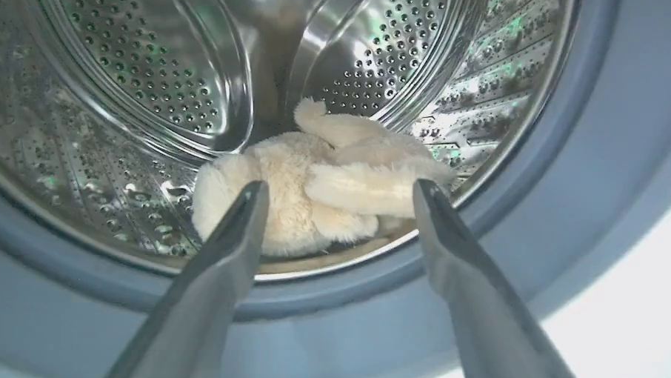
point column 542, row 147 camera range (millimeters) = 198
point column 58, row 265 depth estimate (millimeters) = 190
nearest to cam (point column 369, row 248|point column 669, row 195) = point column 669, row 195
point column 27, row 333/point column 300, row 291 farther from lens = point column 300, row 291
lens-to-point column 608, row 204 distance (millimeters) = 158
